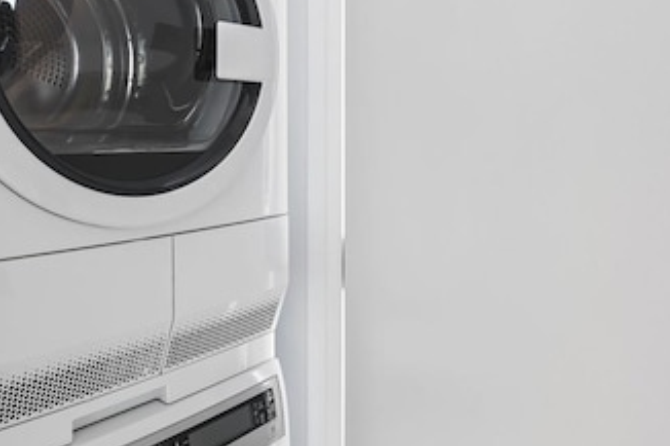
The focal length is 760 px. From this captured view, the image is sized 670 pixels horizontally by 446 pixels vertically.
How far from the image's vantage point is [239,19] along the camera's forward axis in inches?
46.3

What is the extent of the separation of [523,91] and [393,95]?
246 millimetres

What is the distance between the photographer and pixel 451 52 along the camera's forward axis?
4.69 ft

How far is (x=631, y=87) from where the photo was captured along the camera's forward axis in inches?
51.4

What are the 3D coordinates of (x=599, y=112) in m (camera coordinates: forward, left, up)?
(1.33, -0.45, 0.19)

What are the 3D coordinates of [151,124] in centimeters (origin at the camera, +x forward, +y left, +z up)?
(107, 27, 14)

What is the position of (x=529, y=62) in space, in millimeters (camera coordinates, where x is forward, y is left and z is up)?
(1370, -343, 287)

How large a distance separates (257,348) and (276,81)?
0.46m

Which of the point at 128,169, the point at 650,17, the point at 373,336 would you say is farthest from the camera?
the point at 373,336

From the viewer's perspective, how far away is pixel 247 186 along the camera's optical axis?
4.01 feet

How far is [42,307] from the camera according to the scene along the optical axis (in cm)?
91

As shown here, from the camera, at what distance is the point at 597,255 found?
1.36m

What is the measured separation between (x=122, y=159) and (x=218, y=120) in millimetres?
205

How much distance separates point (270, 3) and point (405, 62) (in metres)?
0.35

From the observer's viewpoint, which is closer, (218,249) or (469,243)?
(218,249)

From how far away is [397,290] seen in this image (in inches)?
60.2

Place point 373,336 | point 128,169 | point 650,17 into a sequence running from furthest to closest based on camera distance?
point 373,336
point 650,17
point 128,169

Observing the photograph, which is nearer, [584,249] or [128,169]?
[128,169]

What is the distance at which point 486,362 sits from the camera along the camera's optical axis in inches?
57.7

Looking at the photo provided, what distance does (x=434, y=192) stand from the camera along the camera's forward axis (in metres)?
1.47

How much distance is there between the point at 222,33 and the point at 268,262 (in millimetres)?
391

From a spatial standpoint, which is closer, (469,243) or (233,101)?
(233,101)

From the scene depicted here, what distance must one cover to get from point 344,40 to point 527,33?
349 millimetres
